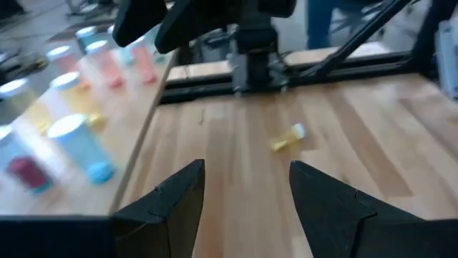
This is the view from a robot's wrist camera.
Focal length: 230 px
In mm, what is the displacement from the camera's optical center to the yellow bottle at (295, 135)? Use the axes x right, y up, z backward. -> (113, -7, -406)
